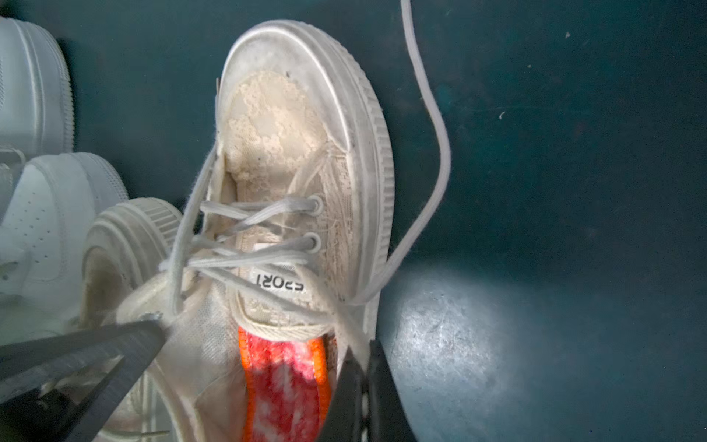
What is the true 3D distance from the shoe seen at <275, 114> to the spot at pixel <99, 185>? 8.4 inches.
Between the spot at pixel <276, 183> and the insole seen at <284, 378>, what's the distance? 4.4 inches.
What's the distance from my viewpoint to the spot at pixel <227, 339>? 6.1 inches.
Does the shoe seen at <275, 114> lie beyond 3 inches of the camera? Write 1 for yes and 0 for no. 1
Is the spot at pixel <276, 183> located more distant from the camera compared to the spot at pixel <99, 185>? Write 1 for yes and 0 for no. 0
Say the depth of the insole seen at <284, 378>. 6.0 inches.
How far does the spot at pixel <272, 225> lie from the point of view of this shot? 5.4 inches.
